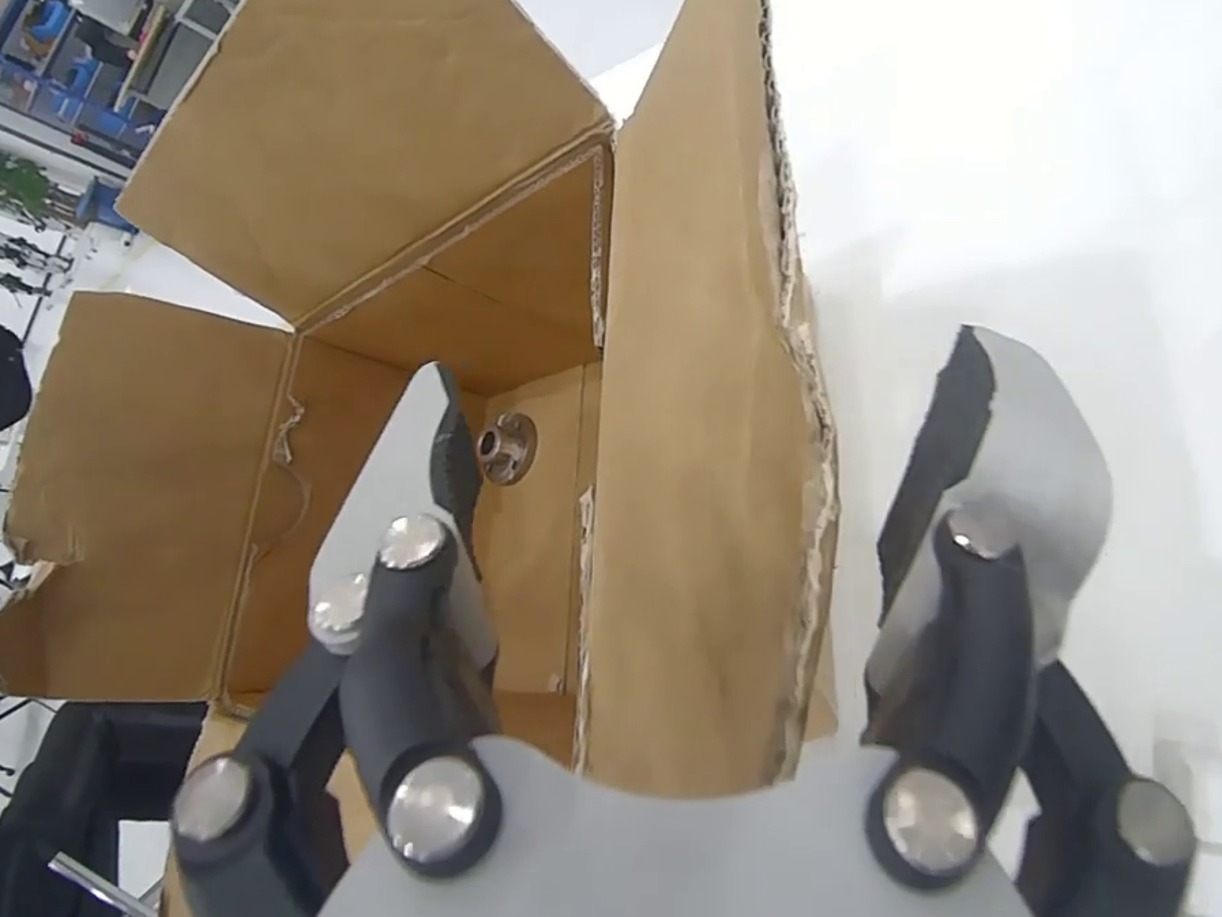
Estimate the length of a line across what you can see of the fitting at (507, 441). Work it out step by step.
Physical span ≈ 5.5 cm
Opposite edges: (507, 413), (507, 485)
Apparent span = 485 - 413 = 72 px
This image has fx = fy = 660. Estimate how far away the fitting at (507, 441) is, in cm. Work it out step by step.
Depth = focal length · physical span / apparent span = 660 · 5.5 / 72 = 50.4 cm
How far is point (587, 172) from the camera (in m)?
0.285
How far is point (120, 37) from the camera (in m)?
4.123
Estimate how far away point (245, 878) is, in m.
0.066
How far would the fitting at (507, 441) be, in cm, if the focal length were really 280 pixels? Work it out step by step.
Depth = focal length · physical span / apparent span = 280 · 5.5 / 72 = 21.4 cm
